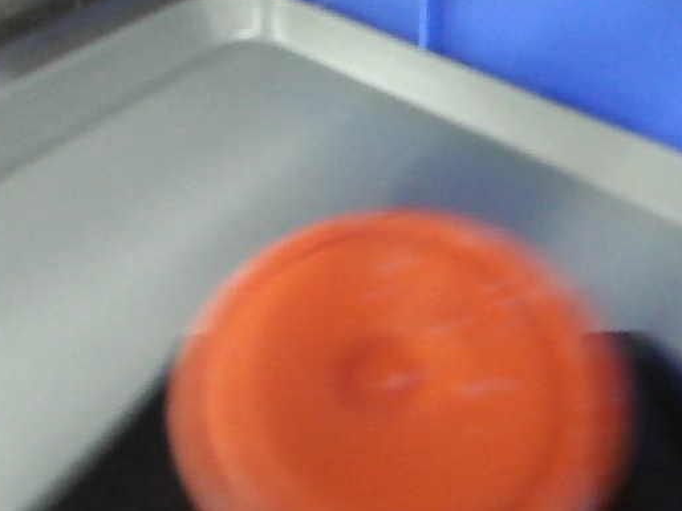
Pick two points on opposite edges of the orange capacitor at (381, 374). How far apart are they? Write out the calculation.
True size ≈ 5.8 cm
Edges: (173, 374), (624, 374)
Size in the image = 624 − 173 = 451 px
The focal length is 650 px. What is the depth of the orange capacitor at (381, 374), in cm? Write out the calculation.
Distance from the camera = focal length × true size ÷ size in the image = 650 × 5.8 ÷ 451 = 8.4 cm
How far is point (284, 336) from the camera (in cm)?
8.5
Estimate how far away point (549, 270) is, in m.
0.19
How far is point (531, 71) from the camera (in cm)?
22.0
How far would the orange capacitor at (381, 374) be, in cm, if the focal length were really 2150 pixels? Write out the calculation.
Distance from the camera = focal length × true size ÷ size in the image = 2150 × 5.8 ÷ 451 = 27.6 cm
